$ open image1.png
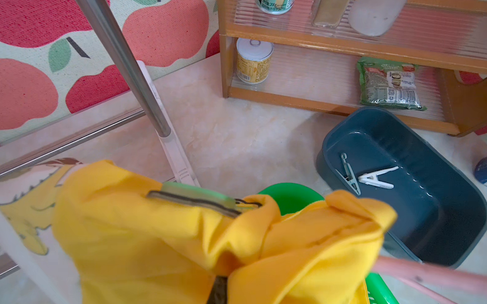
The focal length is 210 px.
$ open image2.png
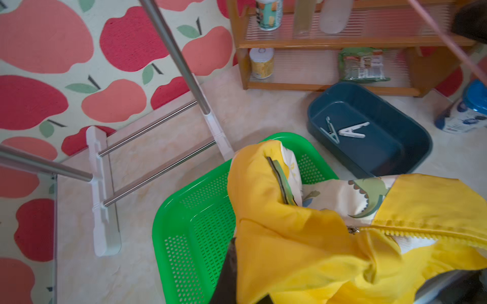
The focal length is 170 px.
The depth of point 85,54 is 43.0 centimetres.
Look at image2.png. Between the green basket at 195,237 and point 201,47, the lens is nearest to the green basket at 195,237.
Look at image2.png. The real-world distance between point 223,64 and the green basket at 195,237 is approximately 54.0 centimetres.
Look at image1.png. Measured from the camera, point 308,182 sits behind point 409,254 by 9.6 centimetres.
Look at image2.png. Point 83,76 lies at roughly 46.1 centimetres from the camera.
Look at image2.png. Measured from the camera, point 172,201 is 36.7 centimetres away.
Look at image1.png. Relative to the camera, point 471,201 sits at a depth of 34.9 centimetres.
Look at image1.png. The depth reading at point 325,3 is 31.2 centimetres.
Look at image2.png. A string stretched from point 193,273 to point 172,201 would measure 14.9 centimetres.
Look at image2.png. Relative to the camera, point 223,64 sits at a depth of 63.1 centimetres.
